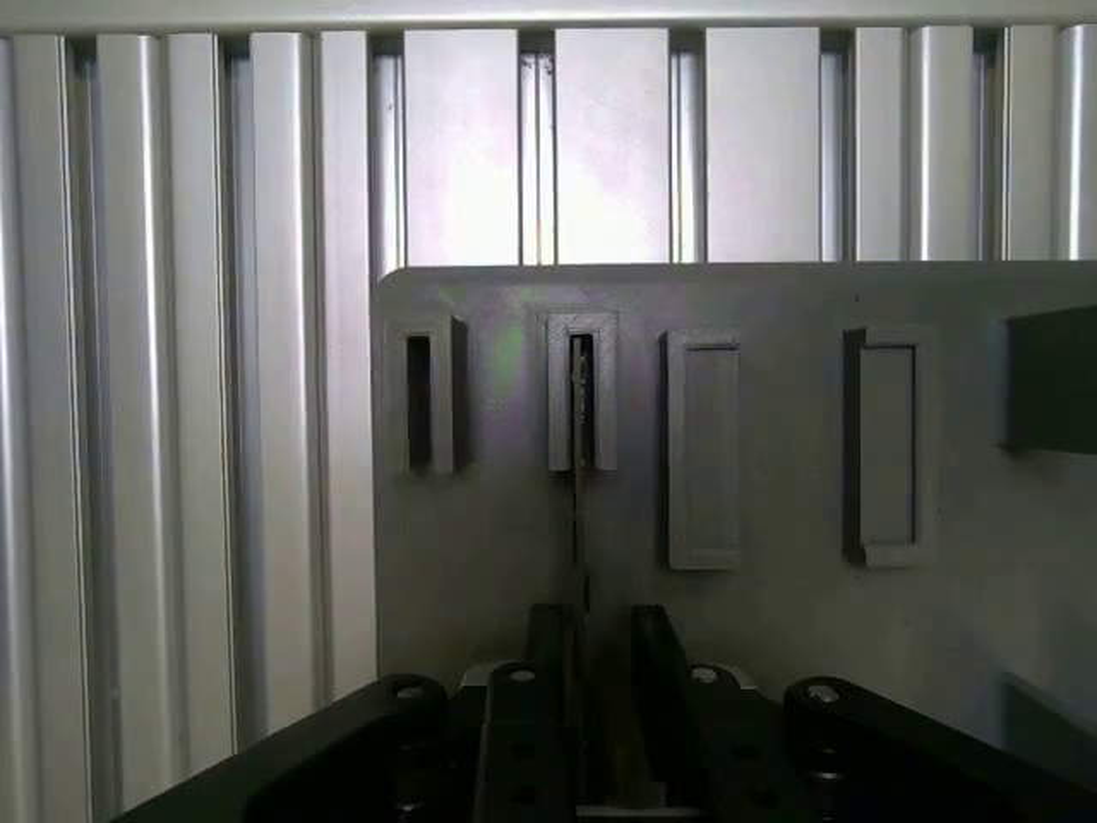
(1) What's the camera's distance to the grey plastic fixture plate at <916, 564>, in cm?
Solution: The camera is 17.1 centimetres from the grey plastic fixture plate at <916, 564>.
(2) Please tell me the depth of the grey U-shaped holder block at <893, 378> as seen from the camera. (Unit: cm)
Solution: 16.4 centimetres.
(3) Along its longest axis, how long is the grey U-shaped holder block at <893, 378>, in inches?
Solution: About 2.3 inches.
